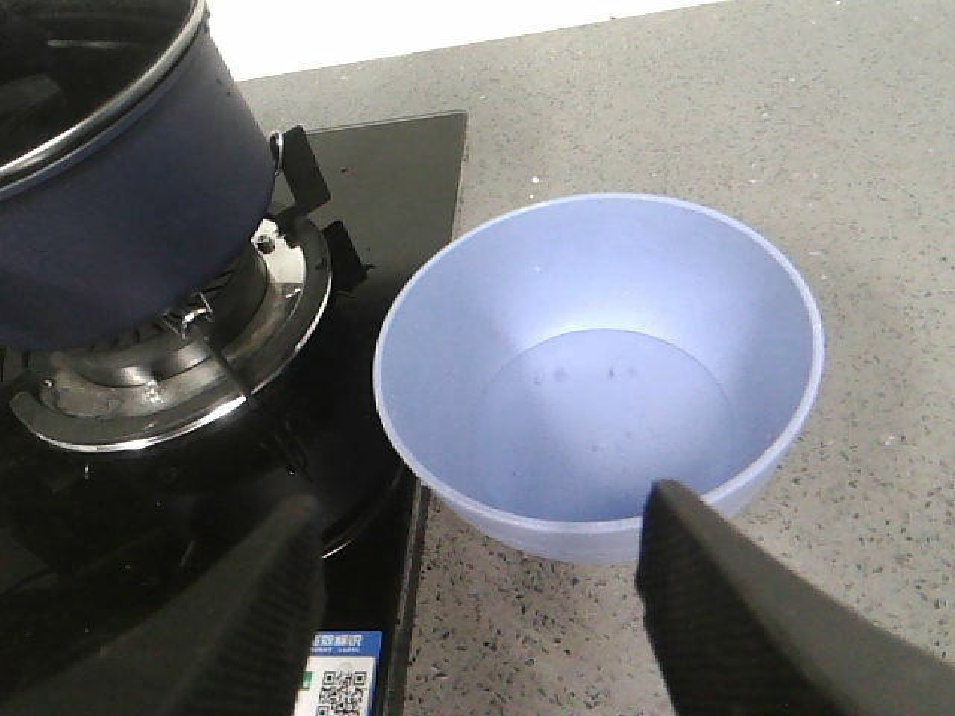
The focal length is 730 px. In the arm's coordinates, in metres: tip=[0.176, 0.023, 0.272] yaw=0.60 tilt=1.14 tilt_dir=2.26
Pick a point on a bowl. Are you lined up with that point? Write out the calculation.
Bowl: pixel (599, 346)
Spot straight below the gripper: below the picture
Offset right in the picture ≈ 0.027 m
Offset up in the picture ≈ 0.165 m
Picture right, in the arm's axes = (cos(yaw), sin(yaw)) = (cos(0.60), sin(0.60)) = (0.825, 0.565)
Picture up, in the arm's axes = (-sin(yaw), cos(yaw)) = (-0.565, 0.825)
Move = offset right × picture right + offset up × picture up = 0.027 × (0.825, 0.565) + 0.165 × (-0.565, 0.825) = (-0.071, 0.151) m
Target = tip + move = (0.176, 0.023) + (-0.071, 0.151) = (0.105, 0.174) m
Length of the move = √((-0.071)² + 0.151²) = 0.167 m
Lined up (within 0.02 m)? 0.167 ≥ 0.02, so no
